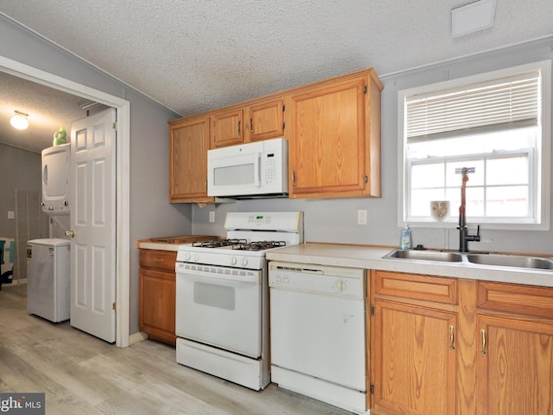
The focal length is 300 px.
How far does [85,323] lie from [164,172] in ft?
5.58

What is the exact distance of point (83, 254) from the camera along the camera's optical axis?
3.10 meters

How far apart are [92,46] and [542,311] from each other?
3295 mm

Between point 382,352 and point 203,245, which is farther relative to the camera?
point 203,245

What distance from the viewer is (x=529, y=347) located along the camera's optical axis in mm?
1268

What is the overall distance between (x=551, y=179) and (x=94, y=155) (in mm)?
3674

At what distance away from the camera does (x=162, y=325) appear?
2704 millimetres

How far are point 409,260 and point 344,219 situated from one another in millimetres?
902

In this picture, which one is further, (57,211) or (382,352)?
(57,211)

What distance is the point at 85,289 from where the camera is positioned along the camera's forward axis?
10.0 feet

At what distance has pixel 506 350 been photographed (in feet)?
4.32

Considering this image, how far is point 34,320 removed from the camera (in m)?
3.46

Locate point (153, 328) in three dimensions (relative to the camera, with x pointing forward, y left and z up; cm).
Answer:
(278, 113, -111)

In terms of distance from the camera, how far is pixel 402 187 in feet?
7.18

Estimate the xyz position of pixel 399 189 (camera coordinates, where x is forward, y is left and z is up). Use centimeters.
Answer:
(219, -94, 14)

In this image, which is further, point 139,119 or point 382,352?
point 139,119

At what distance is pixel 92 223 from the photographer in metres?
2.99

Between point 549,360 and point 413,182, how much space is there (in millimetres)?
1331

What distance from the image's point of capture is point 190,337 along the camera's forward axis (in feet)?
7.63

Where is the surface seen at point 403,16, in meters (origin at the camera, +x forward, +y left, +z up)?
(1.70, -0.75, 1.12)

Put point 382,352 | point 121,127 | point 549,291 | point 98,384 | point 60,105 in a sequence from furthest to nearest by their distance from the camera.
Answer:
1. point 60,105
2. point 121,127
3. point 98,384
4. point 382,352
5. point 549,291

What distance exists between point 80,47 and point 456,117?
2908mm

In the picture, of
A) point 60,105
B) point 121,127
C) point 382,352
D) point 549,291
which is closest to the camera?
point 549,291
